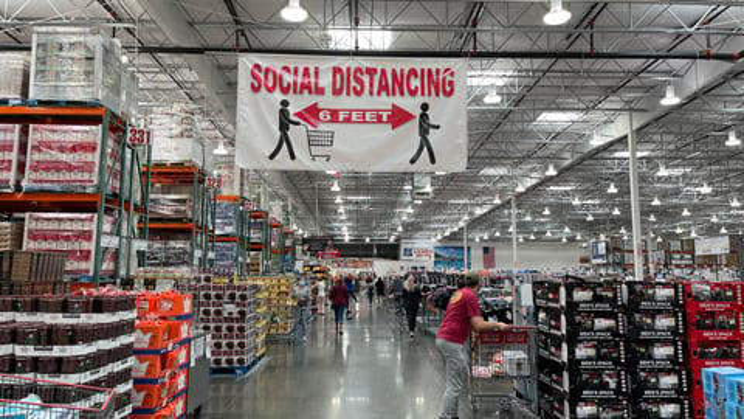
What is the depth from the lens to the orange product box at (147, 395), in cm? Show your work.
Edges: (131, 396), (167, 396)
Actual size across the view: about 33.9 cm
Size in pixels = 167 - 131 = 36 px
Focal length: about 520 px
Depth = focal length * actual size / size in pixels = 520 * 33.9 / 36 = 489.7 cm
